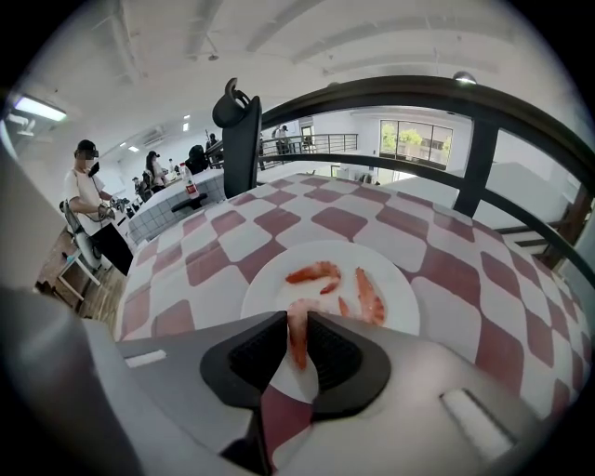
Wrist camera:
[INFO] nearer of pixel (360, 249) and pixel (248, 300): pixel (248, 300)
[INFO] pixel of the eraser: no eraser in this image
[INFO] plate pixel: (263, 285)
